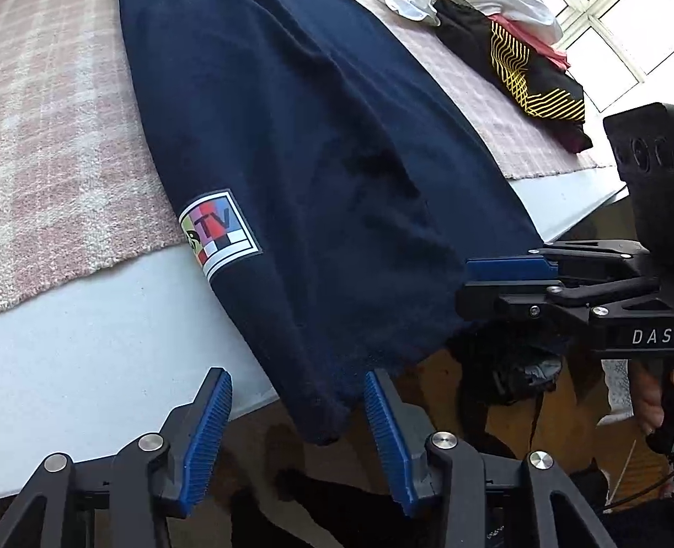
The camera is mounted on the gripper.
The estimated depth of the white table located at (29, 381) from the camera is 8.4 centimetres.
Relative to the camera, the long navy garment located at (305, 106) sits at a depth of 18.2 centimetres.
The photo places the spot at (135, 477) at a depth of 5.4 centimetres.
Comparing the spot at (106, 368) with the spot at (553, 236), the object at greater depth is the spot at (553, 236).
From the long navy garment located at (305, 106) to the spot at (320, 414) it is 16.5 centimetres.
